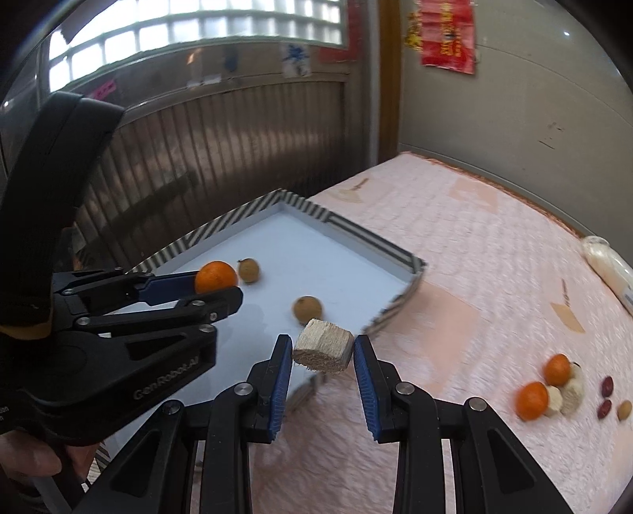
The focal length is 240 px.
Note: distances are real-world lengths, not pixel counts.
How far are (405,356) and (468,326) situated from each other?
7.6 cm

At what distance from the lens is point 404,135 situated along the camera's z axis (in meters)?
0.658

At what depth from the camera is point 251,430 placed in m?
0.061

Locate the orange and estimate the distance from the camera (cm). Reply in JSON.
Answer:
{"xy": [215, 277], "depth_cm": 15.5}

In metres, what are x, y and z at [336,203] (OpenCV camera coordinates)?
(0.029, -0.119, 0.360)

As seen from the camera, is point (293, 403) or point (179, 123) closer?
point (293, 403)

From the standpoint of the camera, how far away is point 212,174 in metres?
0.366

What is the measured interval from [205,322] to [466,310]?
0.754 feet

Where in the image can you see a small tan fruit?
(624, 410)

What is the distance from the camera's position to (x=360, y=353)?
0.103 m

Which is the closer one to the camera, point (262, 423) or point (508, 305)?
point (262, 423)

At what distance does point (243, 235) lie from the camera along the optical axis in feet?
1.006

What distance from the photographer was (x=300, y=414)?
15.8cm

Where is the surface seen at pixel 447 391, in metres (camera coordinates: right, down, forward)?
(0.103, 0.088, 0.160)

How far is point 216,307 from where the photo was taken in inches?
5.14

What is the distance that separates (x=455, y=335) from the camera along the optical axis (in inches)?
7.65

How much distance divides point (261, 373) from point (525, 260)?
1.232ft

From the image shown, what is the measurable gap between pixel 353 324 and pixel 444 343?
3.34 inches

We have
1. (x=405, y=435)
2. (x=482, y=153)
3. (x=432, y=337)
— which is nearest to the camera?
(x=405, y=435)
